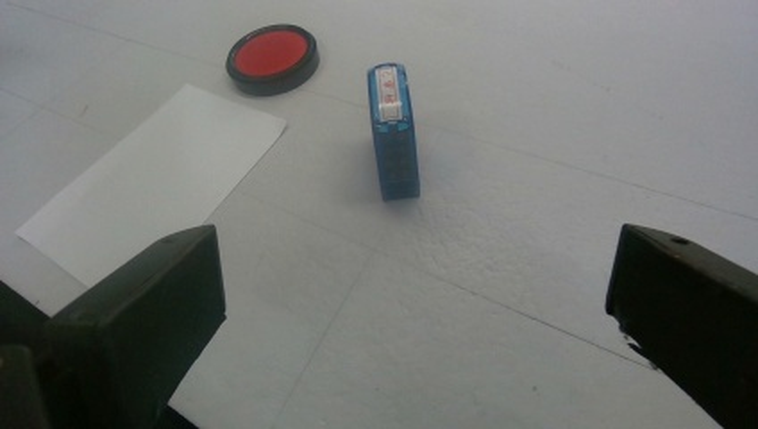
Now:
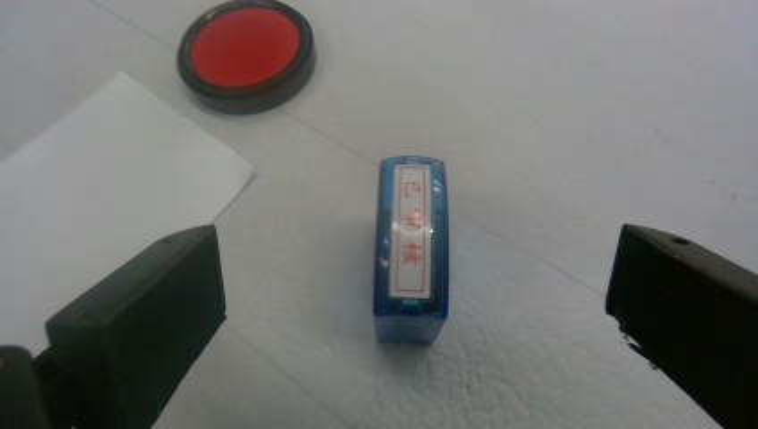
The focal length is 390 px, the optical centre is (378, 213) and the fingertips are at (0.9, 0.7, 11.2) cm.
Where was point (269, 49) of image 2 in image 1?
[287, 51]
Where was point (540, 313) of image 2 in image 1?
[489, 170]
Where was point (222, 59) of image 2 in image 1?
[256, 61]
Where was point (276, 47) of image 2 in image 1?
[292, 50]
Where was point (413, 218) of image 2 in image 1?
[390, 99]
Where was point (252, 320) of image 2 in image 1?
[298, 203]
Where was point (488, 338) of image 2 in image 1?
[457, 188]
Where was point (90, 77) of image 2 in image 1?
[165, 90]
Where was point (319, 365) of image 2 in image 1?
[345, 220]
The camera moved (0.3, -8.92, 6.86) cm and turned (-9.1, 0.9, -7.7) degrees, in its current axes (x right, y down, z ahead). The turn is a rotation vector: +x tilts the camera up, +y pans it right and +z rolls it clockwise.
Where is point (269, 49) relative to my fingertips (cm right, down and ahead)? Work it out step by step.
Match in image 1: (287, 51)
Lens distortion: small
Corrected for the turn = (287, 51) rotated by (9.1, -0.9, 7.7) degrees = (301, -41)
Parallax in y = -41 - 49 = -90 px
Pixels from centre = -41 - 213 = -254 px
Depth = (focal length · move down - pixels from centre · move ahead) / parallax = (390 · (-8.92) - (-254) · 6.86) / (-90) = (-3478.8 - (-1742.44)) / (-90) = -1736.36 / (-90) = 19.3 cm
Right of the camera = (x - centre x) · depth / focal length = (269 - 378) · 19.3 / 390 = -5.4 cm
Down from the camera = (y - centre y) · depth / focal length = (49 - 213) · 19.3 / 390 = -8.1 cm
From the fingertips = (right, down, depth) - fingertips = (-5.4, -8.1, 19.3) - (0.9, 0.7, 11.2) = (-6.3, -8.8, 8.1) cm
If I closed now, would that point be between the fingertips? no
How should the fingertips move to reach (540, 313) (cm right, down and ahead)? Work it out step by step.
Match in image 1: (489, 170)
Lens distortion: small
Corrected for the turn = (489, 170) rotated by (9.1, -0.9, 7.7) degrees = (494, 122)
Parallax in y = 122 - 313 = -191 px
Pixels from centre = 122 - 213 = -91 px
Depth = (focal length · move down - pixels from centre · move ahead) / parallax = (390 · (-8.92) - (-91) · 6.86) / (-191) = (-3478.8 - (-624.26)) / (-191) = -2854.54 / (-191) = 14.9 cm
Right of the camera = (x - centre x) · depth / focal length = (540 - 378) · 14.9 / 390 = 6.2 cm
Down from the camera = (y - centre y) · depth / focal length = (313 - 213) · 14.9 / 390 = 3.8 cm
From the fingertips = (right, down, depth) - fingertips = (6.2, 3.8, 14.9) - (0.9, 0.7, 11.2) = (5.3, 3.1, 3.7) cm
If I closed now, would that point be between the fingertips? no
